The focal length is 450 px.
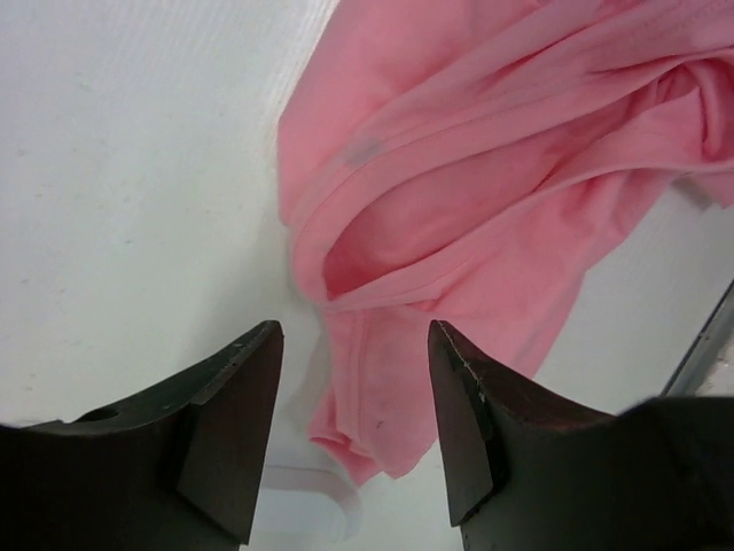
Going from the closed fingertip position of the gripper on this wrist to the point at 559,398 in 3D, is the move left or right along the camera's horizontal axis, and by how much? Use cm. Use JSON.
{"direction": "right", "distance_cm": 4.1}

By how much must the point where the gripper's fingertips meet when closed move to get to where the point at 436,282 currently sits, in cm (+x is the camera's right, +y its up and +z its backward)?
(3.8, 1.4, -6.3)

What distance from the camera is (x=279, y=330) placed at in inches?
5.81

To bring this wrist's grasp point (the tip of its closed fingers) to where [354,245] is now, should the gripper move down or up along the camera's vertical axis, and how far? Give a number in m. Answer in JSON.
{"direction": "up", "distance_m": 0.032}

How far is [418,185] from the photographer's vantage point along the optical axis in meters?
0.204

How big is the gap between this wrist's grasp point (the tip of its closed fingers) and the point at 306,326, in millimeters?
102

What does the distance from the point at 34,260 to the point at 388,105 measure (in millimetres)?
191

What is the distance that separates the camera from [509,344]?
8.26 inches

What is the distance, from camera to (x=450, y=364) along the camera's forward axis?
10.7 centimetres

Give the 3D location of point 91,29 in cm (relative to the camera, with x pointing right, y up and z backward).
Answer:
(-12.7, 11.4, -20.7)

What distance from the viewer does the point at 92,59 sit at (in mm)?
209

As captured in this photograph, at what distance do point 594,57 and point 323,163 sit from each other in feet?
0.401

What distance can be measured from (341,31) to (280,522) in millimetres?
256

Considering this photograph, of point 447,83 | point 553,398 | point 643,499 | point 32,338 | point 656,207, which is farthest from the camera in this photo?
point 656,207

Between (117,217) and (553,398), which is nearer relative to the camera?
(553,398)

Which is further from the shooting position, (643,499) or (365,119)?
(365,119)

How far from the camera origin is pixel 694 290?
0.269 meters

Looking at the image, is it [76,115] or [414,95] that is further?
[76,115]

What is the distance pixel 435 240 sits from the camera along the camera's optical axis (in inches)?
8.59

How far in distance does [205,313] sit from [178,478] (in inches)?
6.97

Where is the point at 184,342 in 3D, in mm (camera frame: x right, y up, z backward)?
(-99, -35, -242)

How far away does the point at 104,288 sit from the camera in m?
0.232

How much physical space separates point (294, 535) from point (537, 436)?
269mm

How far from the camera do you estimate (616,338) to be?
270 mm

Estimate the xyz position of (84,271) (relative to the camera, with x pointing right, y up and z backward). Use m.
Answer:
(-0.145, 0.003, -0.229)

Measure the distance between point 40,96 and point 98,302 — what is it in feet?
0.332

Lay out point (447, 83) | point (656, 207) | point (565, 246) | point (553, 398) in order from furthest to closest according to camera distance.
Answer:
point (656, 207), point (565, 246), point (447, 83), point (553, 398)
